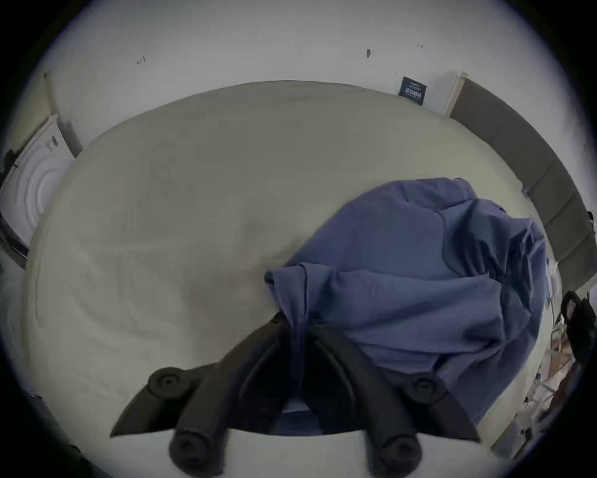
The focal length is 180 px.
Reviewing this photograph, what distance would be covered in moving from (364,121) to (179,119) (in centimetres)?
42.1

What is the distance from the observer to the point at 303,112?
11.26 inches

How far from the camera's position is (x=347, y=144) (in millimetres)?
225

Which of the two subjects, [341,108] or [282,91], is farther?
[282,91]

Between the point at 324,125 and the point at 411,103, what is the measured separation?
27.97 inches

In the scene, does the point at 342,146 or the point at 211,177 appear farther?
the point at 342,146

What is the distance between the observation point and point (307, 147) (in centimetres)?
21.0

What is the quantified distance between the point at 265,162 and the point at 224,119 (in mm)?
192

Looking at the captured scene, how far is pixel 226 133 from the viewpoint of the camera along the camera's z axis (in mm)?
231

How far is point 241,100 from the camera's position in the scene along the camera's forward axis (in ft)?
1.108

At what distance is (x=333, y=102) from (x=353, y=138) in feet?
0.693

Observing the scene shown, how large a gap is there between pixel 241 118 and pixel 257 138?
101mm

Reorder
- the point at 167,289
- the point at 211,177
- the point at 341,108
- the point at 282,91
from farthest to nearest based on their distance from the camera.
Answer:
the point at 282,91 > the point at 341,108 > the point at 211,177 > the point at 167,289

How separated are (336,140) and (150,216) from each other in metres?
0.260

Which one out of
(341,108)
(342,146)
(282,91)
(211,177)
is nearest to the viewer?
(211,177)

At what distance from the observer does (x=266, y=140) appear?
21.7 cm

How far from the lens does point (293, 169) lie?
0.608 ft

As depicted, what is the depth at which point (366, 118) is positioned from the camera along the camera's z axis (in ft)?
0.985

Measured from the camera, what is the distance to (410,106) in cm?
49.0

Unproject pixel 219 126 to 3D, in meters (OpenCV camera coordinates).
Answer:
(-0.140, -0.198, 0.247)

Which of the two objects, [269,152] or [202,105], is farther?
[202,105]

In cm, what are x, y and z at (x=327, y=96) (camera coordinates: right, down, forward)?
(8.1, -40.6, 38.6)

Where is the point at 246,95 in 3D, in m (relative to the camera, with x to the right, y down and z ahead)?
(-0.147, -0.406, 0.371)
